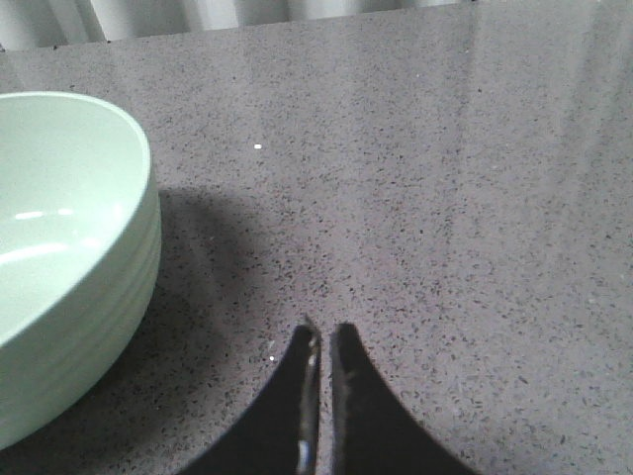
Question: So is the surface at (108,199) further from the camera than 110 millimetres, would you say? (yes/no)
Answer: Yes.

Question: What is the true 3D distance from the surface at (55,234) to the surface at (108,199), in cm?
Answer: About 4.6 centimetres.

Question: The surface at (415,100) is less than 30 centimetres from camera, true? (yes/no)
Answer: No.

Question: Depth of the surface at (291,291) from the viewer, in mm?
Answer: About 269 millimetres.

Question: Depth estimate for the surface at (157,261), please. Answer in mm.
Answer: About 218 millimetres.

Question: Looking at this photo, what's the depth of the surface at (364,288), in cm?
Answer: About 26.6 centimetres.

